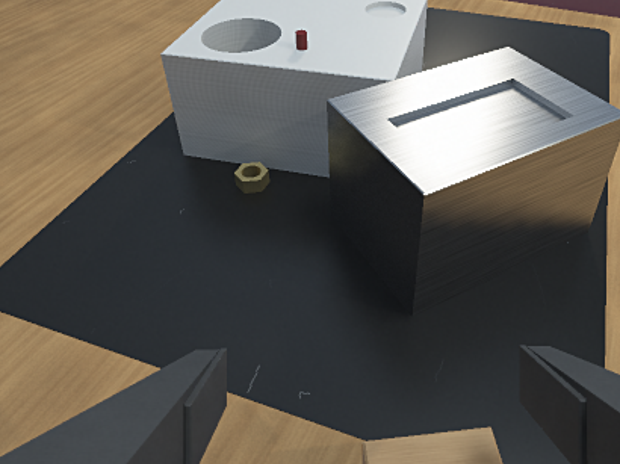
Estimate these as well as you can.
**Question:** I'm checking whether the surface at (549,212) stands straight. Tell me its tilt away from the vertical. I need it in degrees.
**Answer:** 0

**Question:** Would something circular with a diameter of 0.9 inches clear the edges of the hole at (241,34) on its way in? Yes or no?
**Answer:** yes

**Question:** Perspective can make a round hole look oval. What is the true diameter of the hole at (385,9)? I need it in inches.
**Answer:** 1.0

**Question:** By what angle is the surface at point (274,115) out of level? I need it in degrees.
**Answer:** 90

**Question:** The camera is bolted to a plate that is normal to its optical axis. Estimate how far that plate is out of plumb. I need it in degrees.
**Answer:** 44

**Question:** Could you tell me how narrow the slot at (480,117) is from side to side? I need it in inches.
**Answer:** 1.5

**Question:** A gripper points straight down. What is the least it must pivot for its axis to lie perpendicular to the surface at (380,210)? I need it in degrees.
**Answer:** 90

